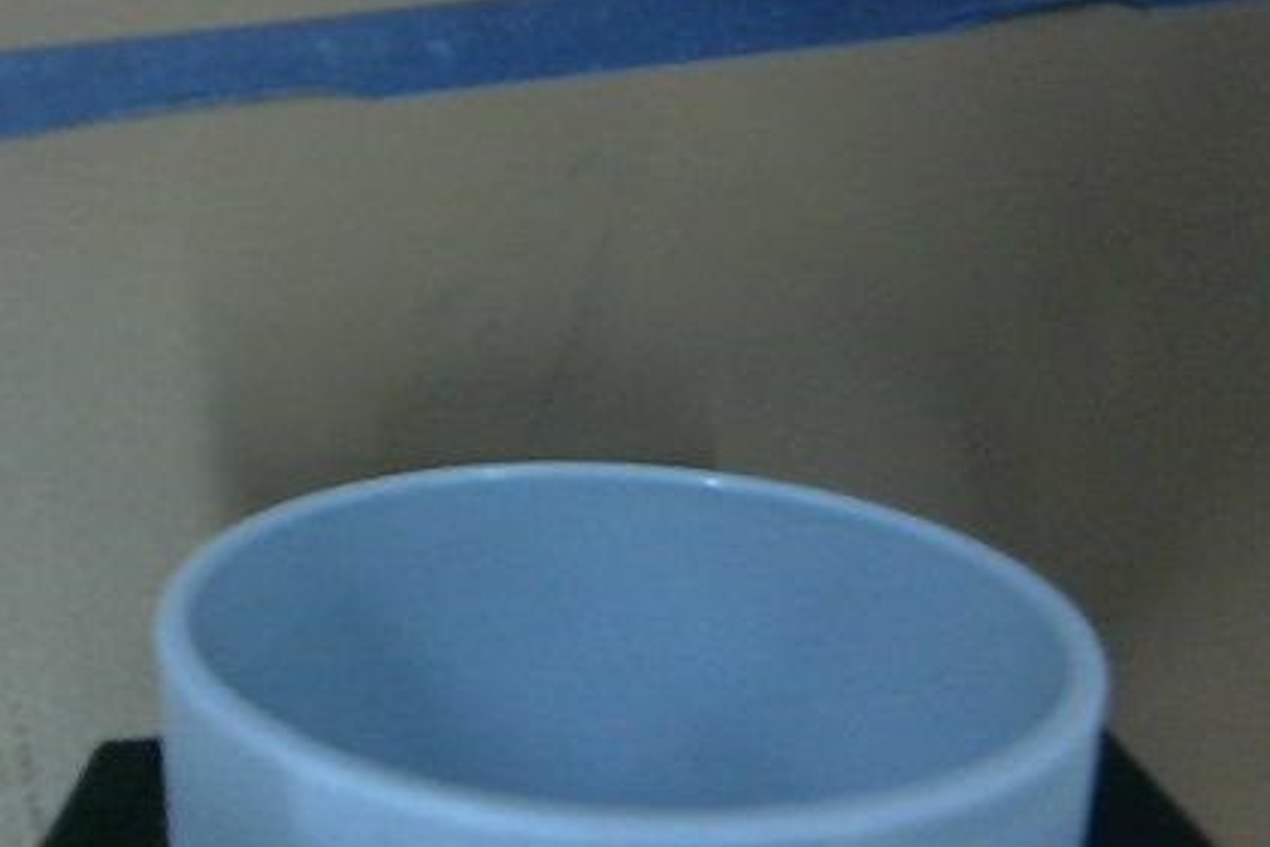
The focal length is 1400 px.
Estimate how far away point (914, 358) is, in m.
0.167
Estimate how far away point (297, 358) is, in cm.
16.5
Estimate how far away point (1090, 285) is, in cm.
16.8
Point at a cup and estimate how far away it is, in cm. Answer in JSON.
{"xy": [563, 721], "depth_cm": 14.8}
